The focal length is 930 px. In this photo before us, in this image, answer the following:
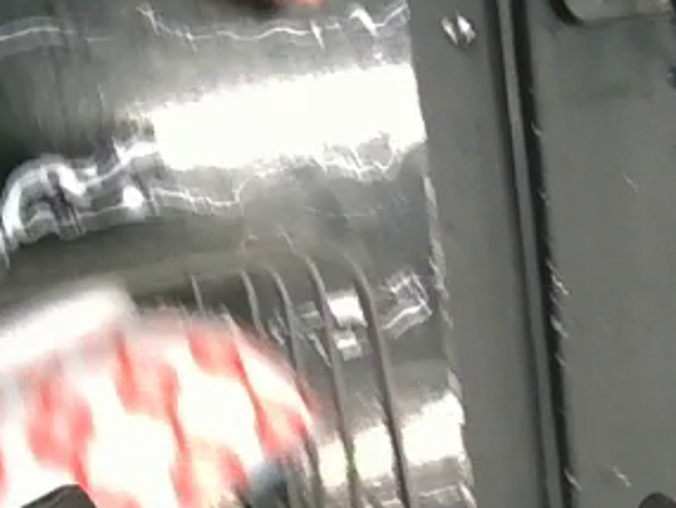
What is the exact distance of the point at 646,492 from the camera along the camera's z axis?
1.198 ft

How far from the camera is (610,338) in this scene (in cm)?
35.5

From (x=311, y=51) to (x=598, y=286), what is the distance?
13.7 cm

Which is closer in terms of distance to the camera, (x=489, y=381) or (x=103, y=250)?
(x=103, y=250)

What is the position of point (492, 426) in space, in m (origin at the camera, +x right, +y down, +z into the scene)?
(0.060, 0.066, 0.351)

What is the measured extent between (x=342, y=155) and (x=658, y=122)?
4.78 inches

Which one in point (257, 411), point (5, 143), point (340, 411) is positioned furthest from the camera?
point (340, 411)

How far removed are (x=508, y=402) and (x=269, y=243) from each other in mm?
111

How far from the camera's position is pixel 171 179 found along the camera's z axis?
0.316 metres

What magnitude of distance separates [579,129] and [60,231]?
187 millimetres

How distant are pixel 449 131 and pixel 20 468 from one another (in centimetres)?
20.0

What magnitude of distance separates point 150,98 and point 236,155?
32mm

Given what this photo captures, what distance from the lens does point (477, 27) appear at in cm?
34.2

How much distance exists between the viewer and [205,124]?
1.040 feet

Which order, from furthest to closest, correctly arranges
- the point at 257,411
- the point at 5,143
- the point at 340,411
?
the point at 340,411, the point at 5,143, the point at 257,411

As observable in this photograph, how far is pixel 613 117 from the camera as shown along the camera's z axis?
0.347 metres

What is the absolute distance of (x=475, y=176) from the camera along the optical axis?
0.342m

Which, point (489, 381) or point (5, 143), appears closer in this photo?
point (5, 143)

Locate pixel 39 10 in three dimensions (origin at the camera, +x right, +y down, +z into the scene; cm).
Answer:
(-9.2, -7.4, 30.3)

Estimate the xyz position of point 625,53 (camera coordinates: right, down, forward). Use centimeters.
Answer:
(10.5, -7.3, 34.5)

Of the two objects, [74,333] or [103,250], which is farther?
[103,250]

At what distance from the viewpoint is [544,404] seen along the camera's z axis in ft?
1.166

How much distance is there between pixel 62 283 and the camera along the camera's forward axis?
311mm
